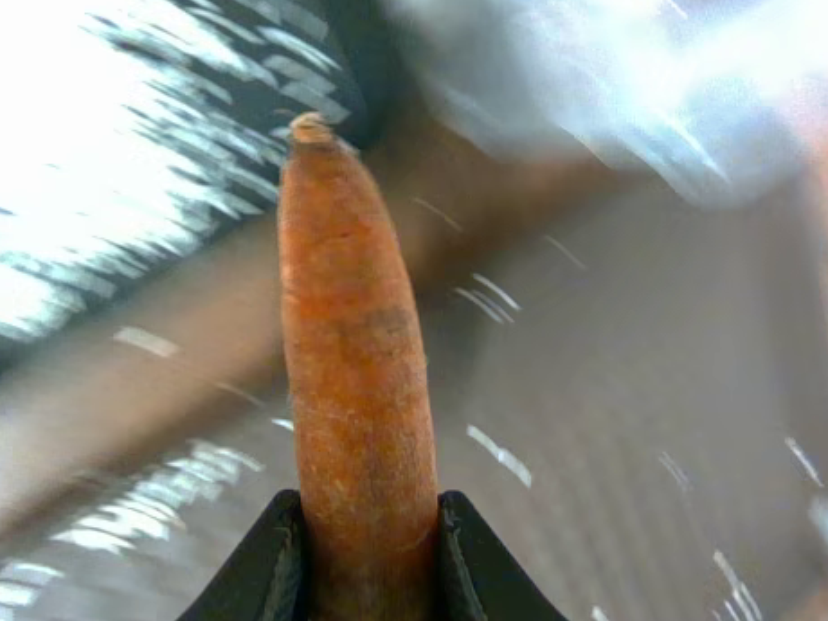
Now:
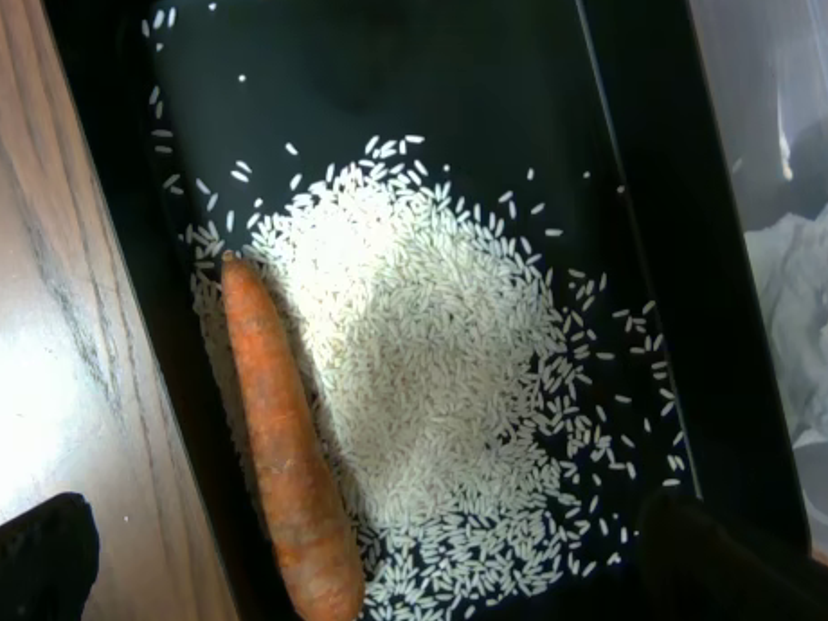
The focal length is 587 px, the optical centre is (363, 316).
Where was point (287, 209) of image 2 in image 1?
out of view
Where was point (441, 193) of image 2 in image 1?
out of view
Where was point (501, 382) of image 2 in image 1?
out of view
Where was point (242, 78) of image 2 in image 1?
out of view
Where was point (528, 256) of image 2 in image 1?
out of view
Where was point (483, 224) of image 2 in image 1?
out of view
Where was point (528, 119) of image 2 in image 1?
out of view
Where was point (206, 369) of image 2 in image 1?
out of view
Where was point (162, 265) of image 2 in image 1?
out of view
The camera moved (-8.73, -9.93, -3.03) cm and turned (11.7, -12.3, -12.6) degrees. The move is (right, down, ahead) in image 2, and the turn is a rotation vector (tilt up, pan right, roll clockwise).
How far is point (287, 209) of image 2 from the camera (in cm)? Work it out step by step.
Same point in image 1: out of view, so can't triangulate
Depth by eye ≈ 20.6 cm
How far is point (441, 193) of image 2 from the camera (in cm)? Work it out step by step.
Same point in image 1: out of view, so can't triangulate
Depth by eye ≈ 21.2 cm
